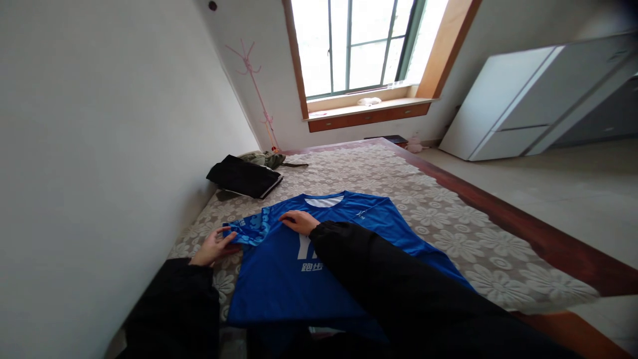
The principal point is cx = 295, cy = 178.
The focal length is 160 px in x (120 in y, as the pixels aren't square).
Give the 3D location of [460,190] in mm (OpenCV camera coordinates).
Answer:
(571, 54, 537)

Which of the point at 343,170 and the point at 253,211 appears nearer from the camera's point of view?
the point at 253,211

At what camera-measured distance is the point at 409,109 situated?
75.72 inches

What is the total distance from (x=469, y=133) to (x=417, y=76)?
118.4cm

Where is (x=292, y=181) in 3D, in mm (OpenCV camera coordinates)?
(-10, 14, 734)

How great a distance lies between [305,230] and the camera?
42.8 cm

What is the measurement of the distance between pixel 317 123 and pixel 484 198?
71.52 inches

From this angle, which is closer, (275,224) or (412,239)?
(412,239)

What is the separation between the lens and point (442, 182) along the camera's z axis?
1.921 feet

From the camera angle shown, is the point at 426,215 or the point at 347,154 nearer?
the point at 426,215

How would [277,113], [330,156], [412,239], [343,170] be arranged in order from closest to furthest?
[412,239] → [343,170] → [330,156] → [277,113]

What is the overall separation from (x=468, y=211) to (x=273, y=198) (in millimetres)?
635

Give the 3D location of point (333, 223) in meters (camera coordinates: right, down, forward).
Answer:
(0.105, 0.162, 0.424)

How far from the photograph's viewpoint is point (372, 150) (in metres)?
0.901

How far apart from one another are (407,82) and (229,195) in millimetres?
2853

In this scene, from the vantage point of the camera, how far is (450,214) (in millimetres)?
460

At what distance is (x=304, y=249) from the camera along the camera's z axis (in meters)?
0.426

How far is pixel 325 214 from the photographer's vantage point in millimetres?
523

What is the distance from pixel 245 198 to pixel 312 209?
1.014 feet

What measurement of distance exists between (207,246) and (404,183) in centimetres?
71.4

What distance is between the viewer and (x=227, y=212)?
2.036 feet

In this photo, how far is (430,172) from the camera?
64.6cm

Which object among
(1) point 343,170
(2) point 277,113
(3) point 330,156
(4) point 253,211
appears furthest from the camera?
(2) point 277,113
